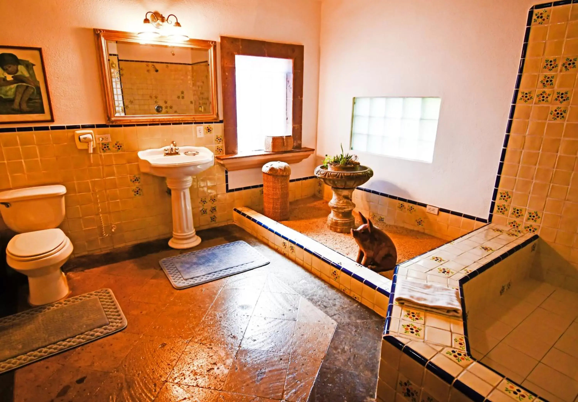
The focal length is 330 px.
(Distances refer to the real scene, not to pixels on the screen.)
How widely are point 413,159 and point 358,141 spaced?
33.7 inches

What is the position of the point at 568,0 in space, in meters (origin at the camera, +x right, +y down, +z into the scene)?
(1.97, -1.42, 2.34)

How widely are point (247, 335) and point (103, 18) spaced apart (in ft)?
9.61

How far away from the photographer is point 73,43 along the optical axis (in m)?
2.83

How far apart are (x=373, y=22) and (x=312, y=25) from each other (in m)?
0.89

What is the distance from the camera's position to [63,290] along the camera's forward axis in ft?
8.40

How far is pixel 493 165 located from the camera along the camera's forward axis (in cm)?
290

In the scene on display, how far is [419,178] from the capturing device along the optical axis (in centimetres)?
350

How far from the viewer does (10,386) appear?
180cm

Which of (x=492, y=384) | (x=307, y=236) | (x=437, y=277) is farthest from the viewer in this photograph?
(x=307, y=236)

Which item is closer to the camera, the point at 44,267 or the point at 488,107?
the point at 44,267

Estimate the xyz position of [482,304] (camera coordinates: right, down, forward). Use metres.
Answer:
(1.37, 0.73, 2.35)

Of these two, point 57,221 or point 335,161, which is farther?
point 335,161

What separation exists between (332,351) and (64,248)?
6.76ft

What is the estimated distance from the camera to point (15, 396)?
1734 mm

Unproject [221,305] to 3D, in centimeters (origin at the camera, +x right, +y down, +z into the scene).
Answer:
(-51, 78, 248)

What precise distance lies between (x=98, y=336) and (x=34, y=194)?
1.32 meters

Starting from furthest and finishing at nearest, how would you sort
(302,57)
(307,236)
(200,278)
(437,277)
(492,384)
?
(302,57), (307,236), (200,278), (437,277), (492,384)

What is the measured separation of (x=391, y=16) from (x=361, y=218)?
2260 mm

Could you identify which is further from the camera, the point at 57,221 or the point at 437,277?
the point at 57,221

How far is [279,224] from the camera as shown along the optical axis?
11.6 ft

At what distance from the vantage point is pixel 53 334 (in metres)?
2.17

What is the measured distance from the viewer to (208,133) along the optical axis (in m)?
3.69
